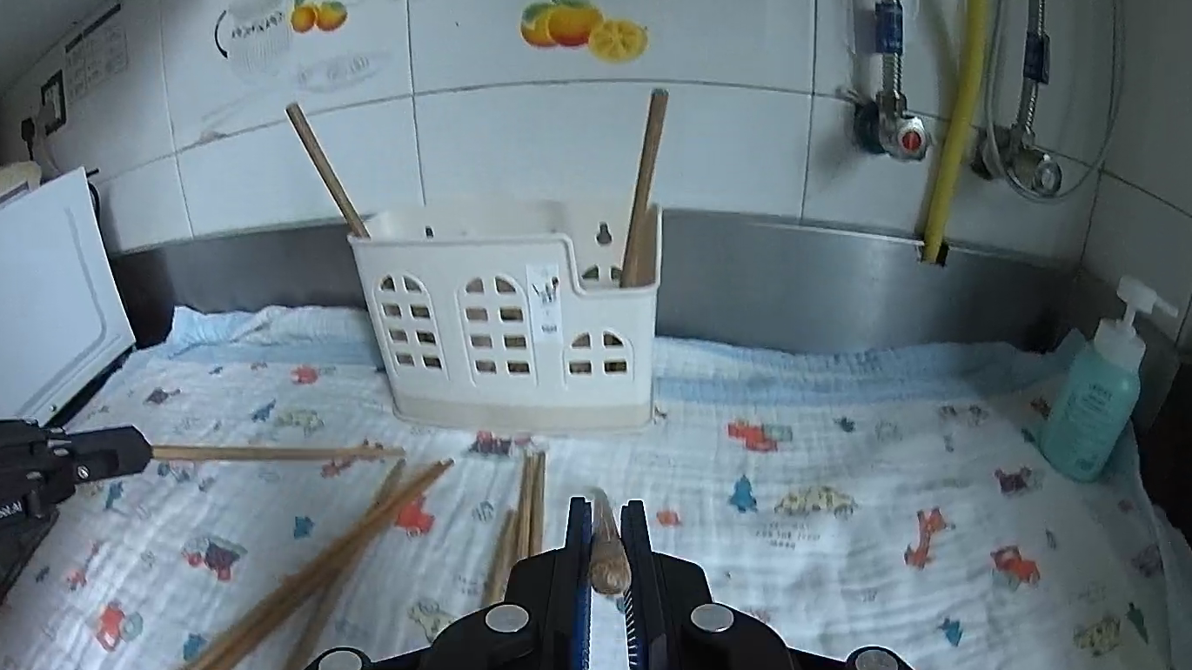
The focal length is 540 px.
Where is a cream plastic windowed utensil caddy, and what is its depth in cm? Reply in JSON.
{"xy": [505, 321], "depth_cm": 31.9}
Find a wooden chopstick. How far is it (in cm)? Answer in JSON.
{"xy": [346, 207], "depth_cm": 28.2}
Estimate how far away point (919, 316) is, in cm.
41.7
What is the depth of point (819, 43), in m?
0.33
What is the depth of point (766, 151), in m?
0.39
